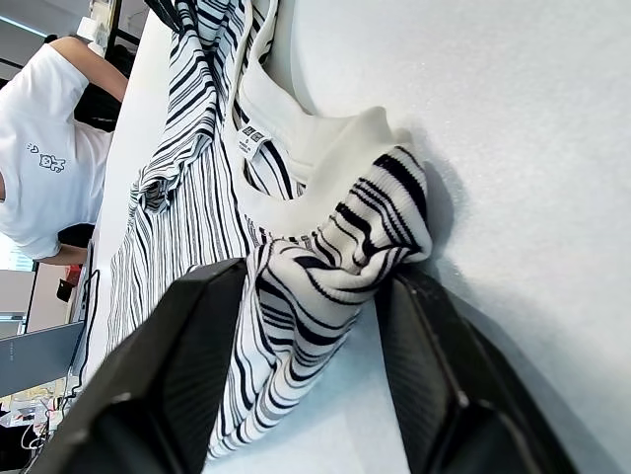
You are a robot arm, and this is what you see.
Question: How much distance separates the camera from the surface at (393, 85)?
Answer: 11 cm

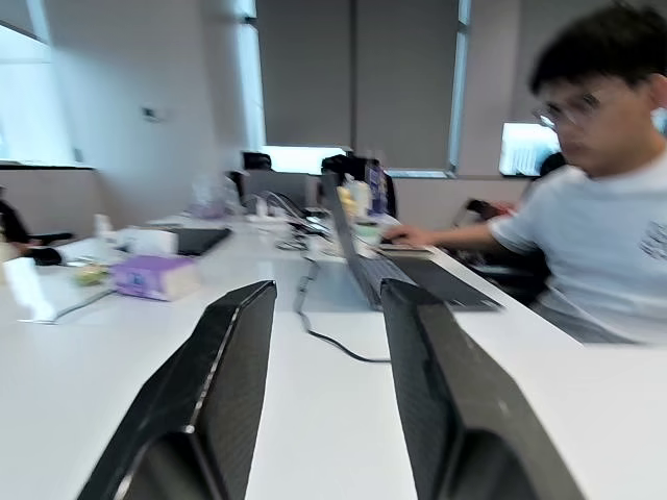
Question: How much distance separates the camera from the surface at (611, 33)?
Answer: 48 cm

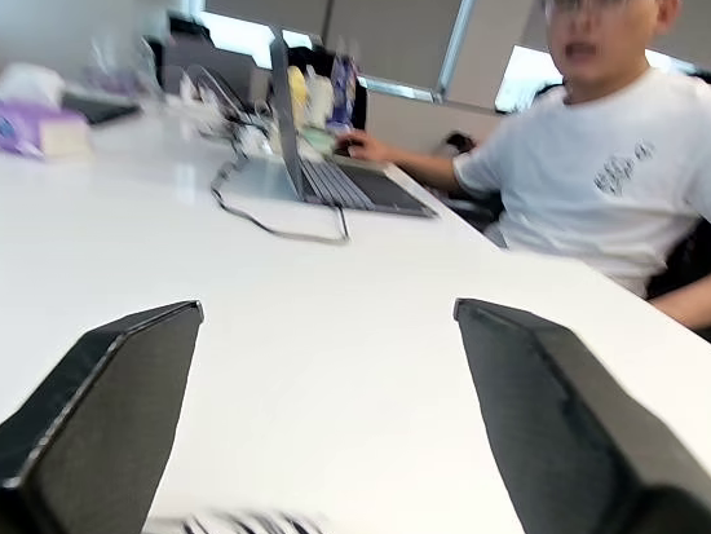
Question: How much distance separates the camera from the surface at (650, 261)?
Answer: 82 cm

